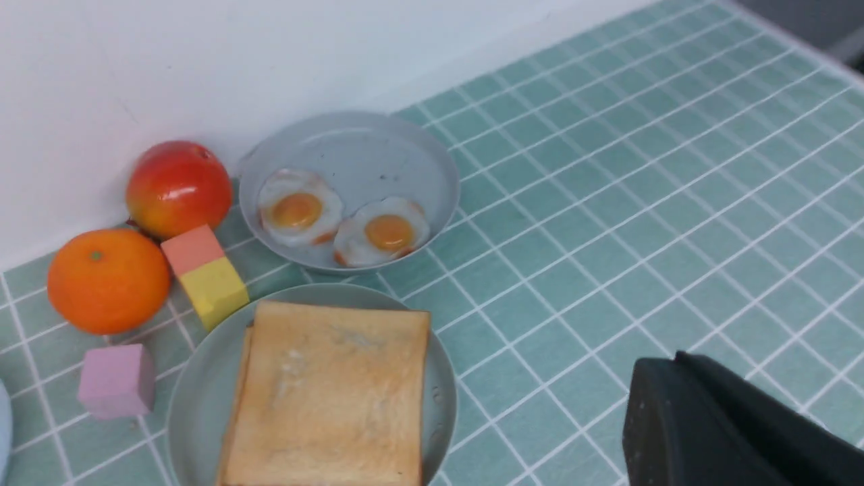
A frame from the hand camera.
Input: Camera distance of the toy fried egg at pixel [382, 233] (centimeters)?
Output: About 50.9 cm.
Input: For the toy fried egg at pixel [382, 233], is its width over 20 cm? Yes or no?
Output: No
